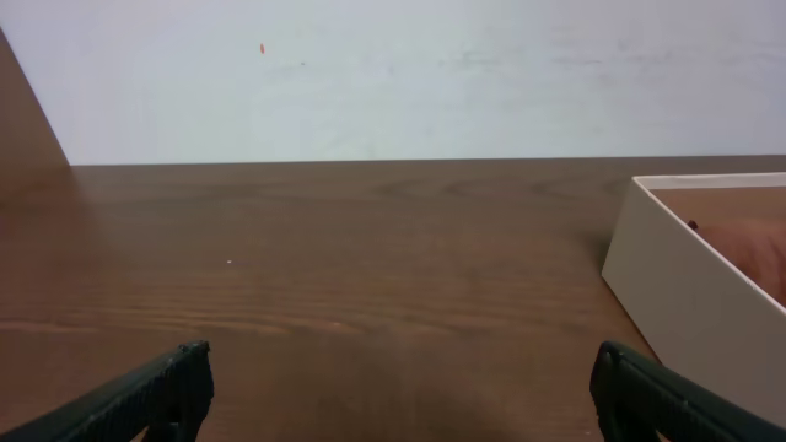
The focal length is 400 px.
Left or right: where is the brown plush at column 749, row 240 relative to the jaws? Right.
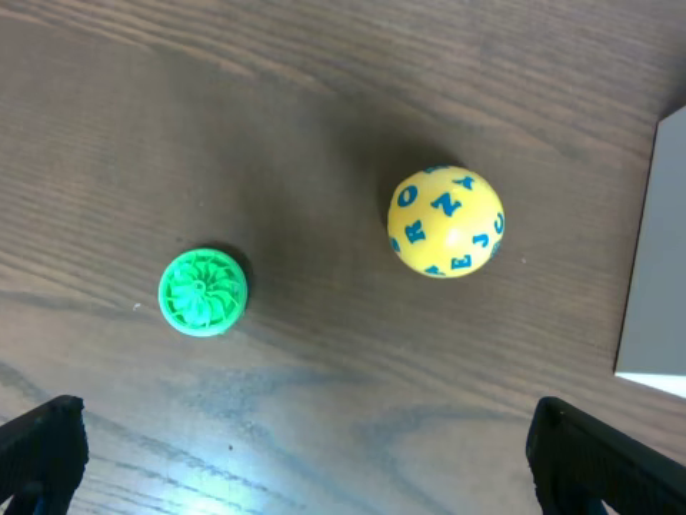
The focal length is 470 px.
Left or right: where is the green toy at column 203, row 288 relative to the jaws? Left.
